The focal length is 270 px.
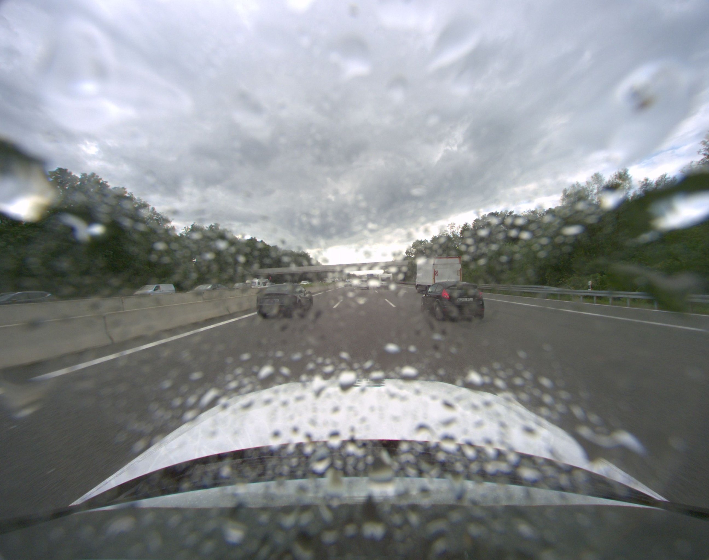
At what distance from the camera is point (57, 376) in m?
4.56

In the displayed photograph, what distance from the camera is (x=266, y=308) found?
9.37 meters

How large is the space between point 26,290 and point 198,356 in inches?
2148

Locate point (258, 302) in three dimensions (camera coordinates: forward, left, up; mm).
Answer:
(9300, 3521, -846)

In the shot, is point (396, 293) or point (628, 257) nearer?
point (628, 257)

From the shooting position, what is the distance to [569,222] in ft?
79.0

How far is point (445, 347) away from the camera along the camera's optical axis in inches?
230

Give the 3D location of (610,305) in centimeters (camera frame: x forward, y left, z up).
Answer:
(1378, -1306, -138)

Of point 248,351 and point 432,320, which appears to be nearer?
point 248,351

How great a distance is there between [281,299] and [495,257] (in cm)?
3074

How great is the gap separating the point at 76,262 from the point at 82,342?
46224mm

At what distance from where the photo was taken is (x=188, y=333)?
795 cm

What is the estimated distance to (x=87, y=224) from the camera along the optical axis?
38.4m

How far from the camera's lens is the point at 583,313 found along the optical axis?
35.7 feet

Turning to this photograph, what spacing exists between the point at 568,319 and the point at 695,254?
1174 centimetres

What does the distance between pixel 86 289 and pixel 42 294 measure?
6.11 metres

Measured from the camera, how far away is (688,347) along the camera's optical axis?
552 centimetres

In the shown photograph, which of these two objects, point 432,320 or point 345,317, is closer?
point 432,320

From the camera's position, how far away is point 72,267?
3809 centimetres

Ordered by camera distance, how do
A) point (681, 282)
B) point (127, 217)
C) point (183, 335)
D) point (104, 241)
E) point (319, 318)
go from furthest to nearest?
point (127, 217) → point (104, 241) → point (681, 282) → point (319, 318) → point (183, 335)

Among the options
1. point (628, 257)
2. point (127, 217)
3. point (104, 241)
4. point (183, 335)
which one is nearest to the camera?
point (183, 335)

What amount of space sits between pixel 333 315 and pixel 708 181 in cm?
2916

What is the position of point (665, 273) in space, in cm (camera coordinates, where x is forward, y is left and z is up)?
(1417, -1633, 27)
